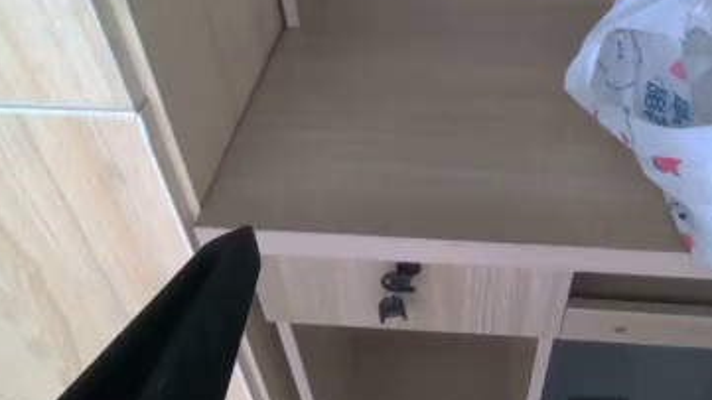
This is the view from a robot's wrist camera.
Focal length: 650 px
[request] Let me know the depth of the surface at [83, 288].
[reply] approx. 0.614m
[request] Need to know the nearer one: the surface at [75, 332] or the surface at [630, 397].
[reply] the surface at [75, 332]
[request] Depth reading at the surface at [277, 42]?
[reply] approx. 0.738m
[request] Which object has the greater depth, the surface at [671, 221] or the surface at [379, 395]?
[reply] the surface at [379, 395]
[request] What distance is there between the surface at [277, 42] and the surface at [135, 158]?
[reply] approx. 0.286m
